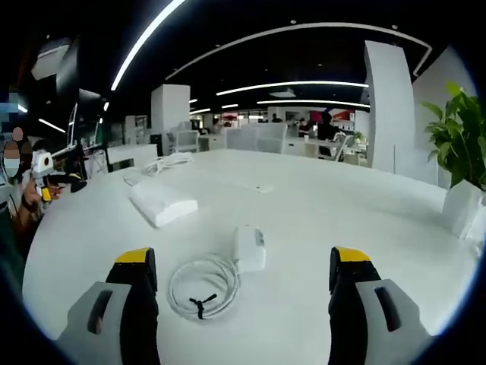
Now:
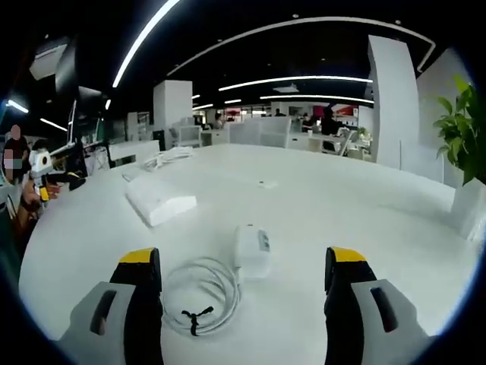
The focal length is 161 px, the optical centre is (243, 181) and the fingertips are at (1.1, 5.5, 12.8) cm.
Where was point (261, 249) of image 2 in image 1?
[257, 244]
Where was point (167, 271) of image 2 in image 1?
[174, 265]
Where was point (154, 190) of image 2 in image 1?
[157, 194]
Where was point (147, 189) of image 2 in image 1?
[151, 193]
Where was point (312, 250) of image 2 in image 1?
[310, 247]
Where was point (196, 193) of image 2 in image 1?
[196, 197]
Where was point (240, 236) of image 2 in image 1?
[239, 235]
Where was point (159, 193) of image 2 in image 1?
[162, 197]
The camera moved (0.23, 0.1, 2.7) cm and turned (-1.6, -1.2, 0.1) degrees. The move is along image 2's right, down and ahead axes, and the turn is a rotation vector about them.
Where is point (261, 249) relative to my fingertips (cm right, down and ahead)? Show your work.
Same point in image 1: (257, 244)
Lens distortion: small
Without the rotation = (257, 244) rotated by (1.6, 1.2, -0.1) degrees = (260, 239)
Disparity in y = 239 - 249 = -10 px
Pixels from centre = 239 - 181 = 58 px
Depth = (focal length * move down - pixels from centre * move ahead) / disparity = (161 * 0.1 - 58 * 2.7) / (-10) = (16.1 - 156.6) / (-10) = -140.5 / (-10) = 14.1 cm
Right of the camera: about 1.7 cm
Down from the camera: about 6.4 cm
From the fingertips = (right, down, depth) - fingertips = (1.7, 6.4, 14.1) - (1.1, 5.5, 12.8) = (0.6, 0.9, 1.3) cm
Between the fingers? maybe
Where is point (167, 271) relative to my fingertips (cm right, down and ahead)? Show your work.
Same point in image 1: (174, 265)
Lens distortion: too large to triangulate
Depth by eye: about 14.2 cm
Right of the camera: about -8.3 cm
Down from the camera: about 9.9 cm
From the fingertips = (right, down, depth) - fingertips = (-8.3, 9.9, 14.2) - (1.1, 5.5, 12.8) = (-9.4, 4.4, 1.4) cm
Between the fingers? no
